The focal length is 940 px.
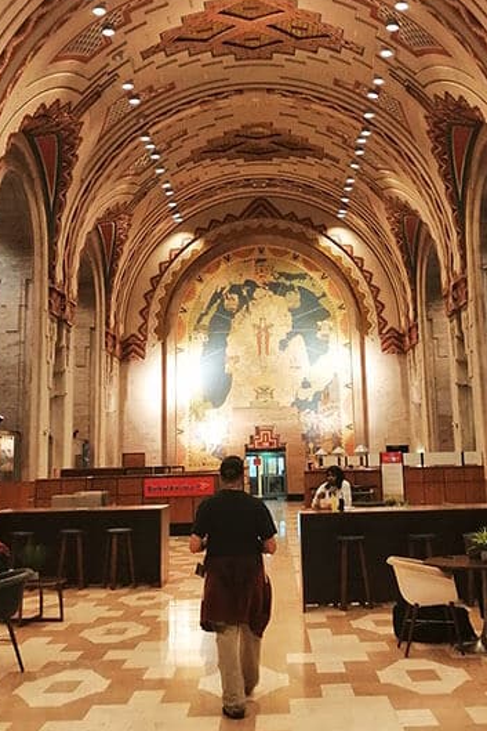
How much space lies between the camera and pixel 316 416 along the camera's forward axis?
29.1 m

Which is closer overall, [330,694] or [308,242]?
[330,694]

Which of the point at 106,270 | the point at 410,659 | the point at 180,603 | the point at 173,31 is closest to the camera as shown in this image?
the point at 410,659

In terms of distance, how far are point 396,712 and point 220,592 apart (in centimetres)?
112

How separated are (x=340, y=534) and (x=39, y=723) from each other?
4.28 metres

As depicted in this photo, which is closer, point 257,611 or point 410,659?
point 257,611

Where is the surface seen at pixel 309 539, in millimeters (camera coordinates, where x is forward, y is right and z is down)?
(8919, 621, 1603)

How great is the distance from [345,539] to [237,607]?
3.63m

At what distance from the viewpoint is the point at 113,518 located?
1101 centimetres

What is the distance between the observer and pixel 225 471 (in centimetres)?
542

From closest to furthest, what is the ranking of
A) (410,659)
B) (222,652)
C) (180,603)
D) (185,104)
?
(222,652) → (410,659) → (180,603) → (185,104)

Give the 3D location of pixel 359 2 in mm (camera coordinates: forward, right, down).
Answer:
(14684, 1875, -5880)

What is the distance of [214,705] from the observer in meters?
5.49

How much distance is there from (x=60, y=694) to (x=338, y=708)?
1.70 m

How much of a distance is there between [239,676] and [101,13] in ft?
37.0

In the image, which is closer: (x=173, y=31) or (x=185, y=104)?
(x=173, y=31)

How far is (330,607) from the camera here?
885cm

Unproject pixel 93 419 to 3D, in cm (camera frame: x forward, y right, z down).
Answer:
(2500, -392, 137)

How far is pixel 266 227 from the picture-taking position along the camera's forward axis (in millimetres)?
29654

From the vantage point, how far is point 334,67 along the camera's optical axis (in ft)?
58.9

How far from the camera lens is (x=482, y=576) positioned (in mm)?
6409

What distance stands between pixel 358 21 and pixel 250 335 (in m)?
15.0

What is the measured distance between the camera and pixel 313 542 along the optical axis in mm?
8944
